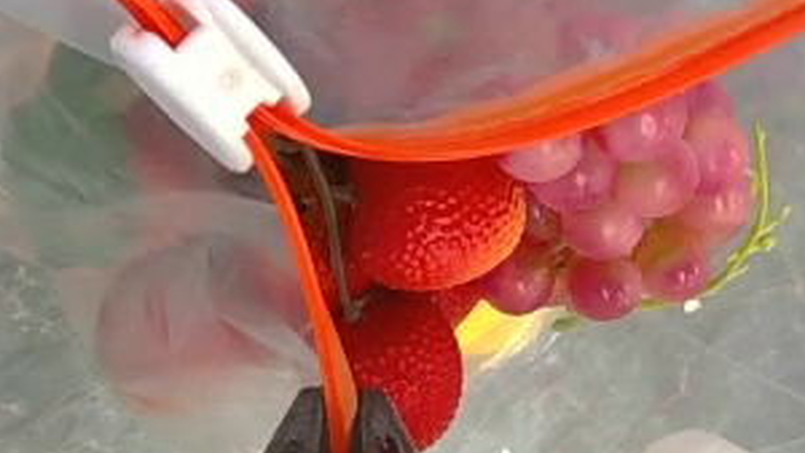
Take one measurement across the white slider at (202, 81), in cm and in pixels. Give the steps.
Physical size ≈ 2.0 cm
Endpoints: (169, 115), (256, 28)
Size in pixels = √((256 - 169)² + (115 - 28)²) = 123 px
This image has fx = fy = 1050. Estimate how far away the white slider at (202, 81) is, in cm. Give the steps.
Depth = focal length · physical size / size in pixels = 1050 · 2.0 / 123 = 17.1 cm
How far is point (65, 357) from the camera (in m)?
0.332
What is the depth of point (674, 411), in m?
0.427
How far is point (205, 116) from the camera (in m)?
0.163
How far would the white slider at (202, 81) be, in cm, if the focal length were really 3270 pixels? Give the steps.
Depth = focal length · physical size / size in pixels = 3270 · 2.0 / 123 = 53.2 cm
